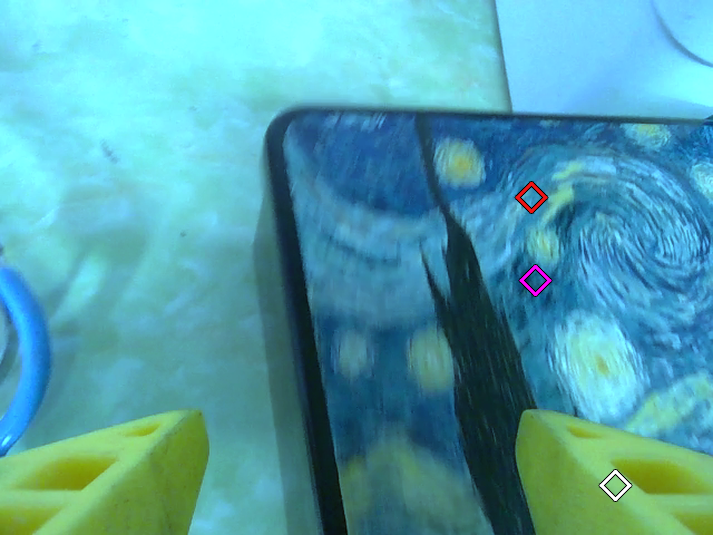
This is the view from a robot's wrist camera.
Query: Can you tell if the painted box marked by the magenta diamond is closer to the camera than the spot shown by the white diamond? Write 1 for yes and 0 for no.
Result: 0
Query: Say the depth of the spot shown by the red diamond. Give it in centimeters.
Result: I'd say 14 centimeters.
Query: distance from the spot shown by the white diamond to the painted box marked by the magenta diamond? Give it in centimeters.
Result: About 8 centimeters.
